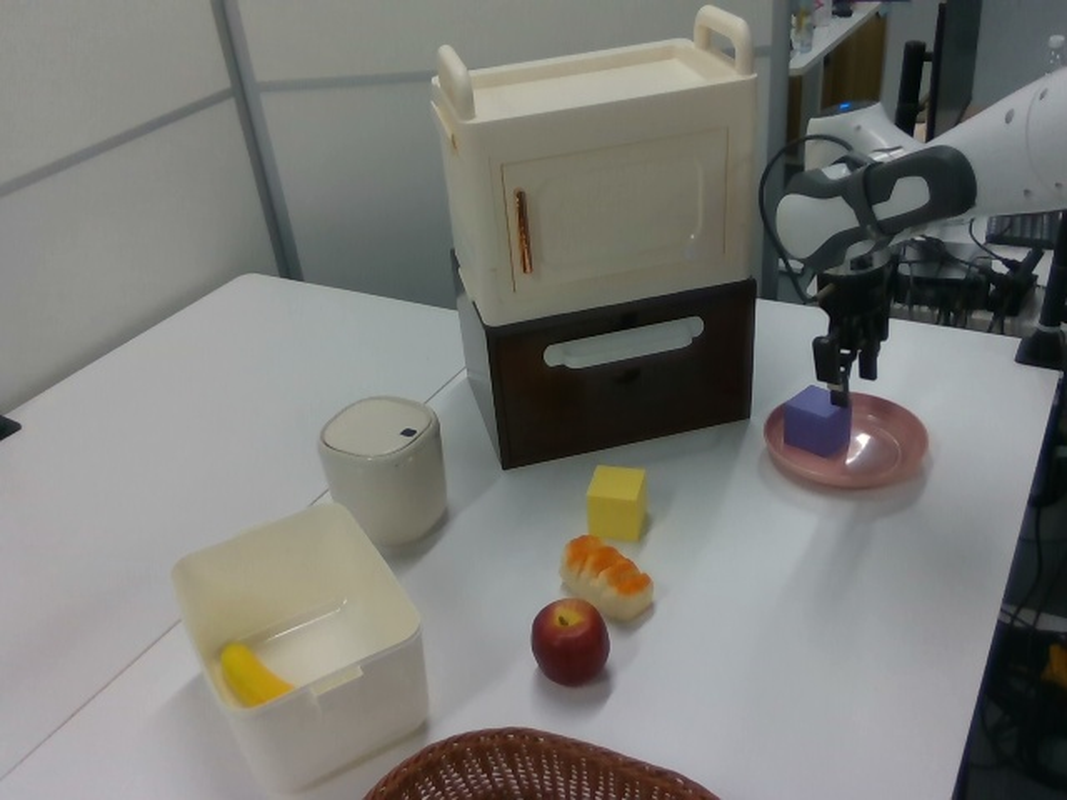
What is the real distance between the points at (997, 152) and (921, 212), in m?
0.082
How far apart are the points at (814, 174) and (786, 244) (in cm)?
7.4
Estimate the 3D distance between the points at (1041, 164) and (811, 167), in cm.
34.9
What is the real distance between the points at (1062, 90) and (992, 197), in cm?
10.1
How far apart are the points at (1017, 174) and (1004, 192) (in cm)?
2.1
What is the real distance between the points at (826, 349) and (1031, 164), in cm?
40.9
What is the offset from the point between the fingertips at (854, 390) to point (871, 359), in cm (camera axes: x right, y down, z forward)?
2.2, -3.9, 0.3
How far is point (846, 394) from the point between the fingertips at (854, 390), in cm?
4.5
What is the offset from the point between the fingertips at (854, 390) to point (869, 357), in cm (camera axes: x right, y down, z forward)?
2.0, -4.1, 0.3
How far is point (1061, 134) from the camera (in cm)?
75.0
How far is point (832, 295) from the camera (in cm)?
116.9
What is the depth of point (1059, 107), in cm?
75.1
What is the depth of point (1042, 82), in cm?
78.6
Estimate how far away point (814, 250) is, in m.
1.008
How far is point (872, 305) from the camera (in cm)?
116.5
